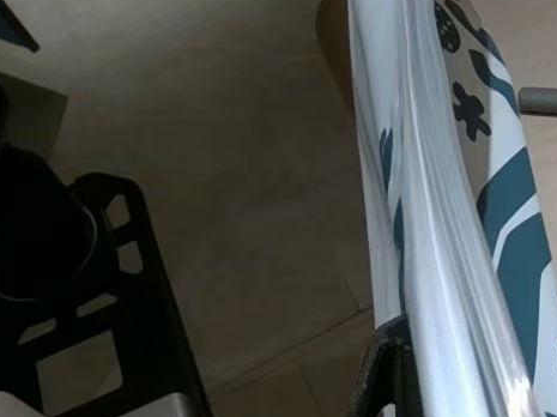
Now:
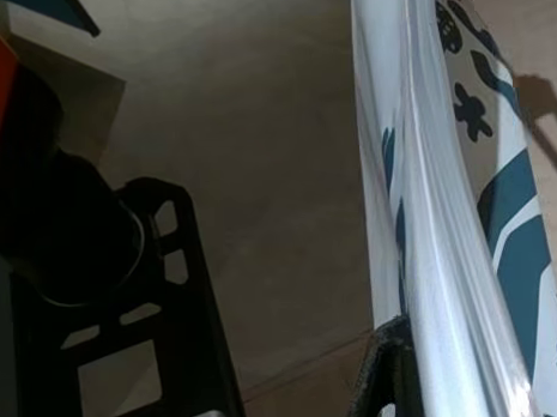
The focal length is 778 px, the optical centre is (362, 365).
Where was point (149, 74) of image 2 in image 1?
[91, 88]
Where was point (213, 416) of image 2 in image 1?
[176, 398]
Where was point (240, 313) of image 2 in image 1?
[196, 319]
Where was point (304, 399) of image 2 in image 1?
[266, 400]
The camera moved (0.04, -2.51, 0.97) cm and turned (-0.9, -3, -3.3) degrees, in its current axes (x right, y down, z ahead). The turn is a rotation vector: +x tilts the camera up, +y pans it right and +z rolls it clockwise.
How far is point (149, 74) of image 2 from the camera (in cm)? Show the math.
Same point in image 1: (91, 88)
Lens distortion: small
Corrected for the turn = (91, 88) rotated by (0.9, 3, 3.3) degrees = (151, 65)
Shift in y = 65 - 74 = -9 px, too small to triangulate
Depth ≈ 173.0 cm
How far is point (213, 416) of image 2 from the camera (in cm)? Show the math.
Same point in image 1: (176, 398)
Lens distortion: small
Corrected for the turn = (176, 398) rotated by (0.9, 3, 3.3) degrees = (217, 376)
Shift in y = 376 - 416 = -40 px
Pixels from centre = 376 - 365 = 11 px
Depth = (focal length × move down - pixels from centre × move ahead) / shift = (778 × (-2.51) - 11 × 0.97) / (-40) = (-1952.78 - 10.67) / (-40) = -1963.45 / (-40) = 49.1 cm
